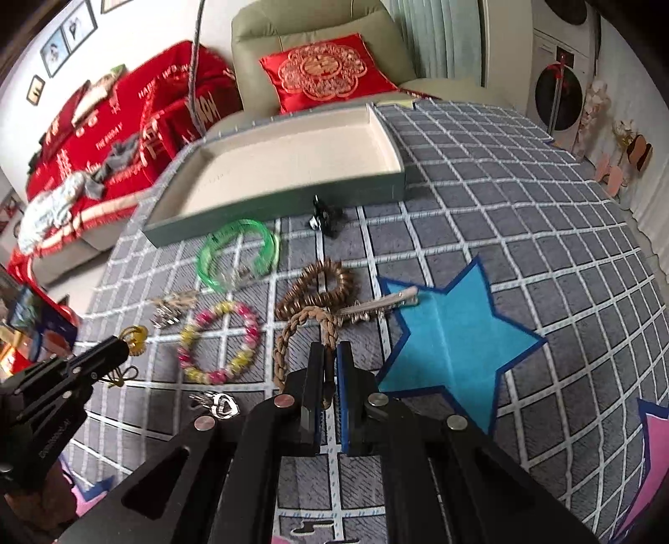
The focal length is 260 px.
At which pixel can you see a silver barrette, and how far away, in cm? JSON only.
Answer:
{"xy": [381, 304], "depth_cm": 17.0}

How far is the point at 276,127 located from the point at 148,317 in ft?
1.043

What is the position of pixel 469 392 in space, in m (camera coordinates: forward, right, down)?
(0.130, 0.086, 0.065)

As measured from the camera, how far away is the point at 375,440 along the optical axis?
0.201ft

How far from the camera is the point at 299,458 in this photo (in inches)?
5.01

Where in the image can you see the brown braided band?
[302,335]

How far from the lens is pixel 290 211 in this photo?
22.9 centimetres

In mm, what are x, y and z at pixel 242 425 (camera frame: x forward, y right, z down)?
(63, -24, 40)

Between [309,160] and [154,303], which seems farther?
[309,160]

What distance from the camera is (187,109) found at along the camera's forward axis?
2.330 ft

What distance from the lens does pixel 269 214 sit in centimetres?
23.1

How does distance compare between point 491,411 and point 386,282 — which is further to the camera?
point 386,282

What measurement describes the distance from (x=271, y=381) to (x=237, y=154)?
343 mm

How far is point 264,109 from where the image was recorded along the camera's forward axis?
30.21 inches

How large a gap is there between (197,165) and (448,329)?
0.418 metres

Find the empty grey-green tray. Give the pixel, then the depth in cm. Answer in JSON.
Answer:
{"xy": [268, 205], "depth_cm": 22.1}

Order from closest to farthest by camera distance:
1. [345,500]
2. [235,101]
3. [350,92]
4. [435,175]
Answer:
1. [345,500]
2. [435,175]
3. [350,92]
4. [235,101]

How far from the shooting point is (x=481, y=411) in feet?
0.397

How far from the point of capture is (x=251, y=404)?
15.0 cm

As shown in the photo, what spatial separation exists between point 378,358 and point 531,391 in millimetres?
109
